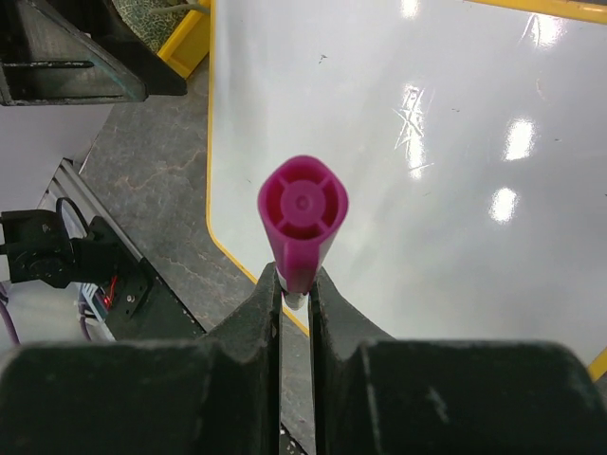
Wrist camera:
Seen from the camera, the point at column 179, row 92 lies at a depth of 32.8 cm.
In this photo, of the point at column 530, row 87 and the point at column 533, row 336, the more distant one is the point at column 533, row 336.
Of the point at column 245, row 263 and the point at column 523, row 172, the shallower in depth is the point at column 523, row 172.
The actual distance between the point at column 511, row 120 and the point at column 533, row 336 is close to 10.9 cm.
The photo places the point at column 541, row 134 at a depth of 16.0 cm.
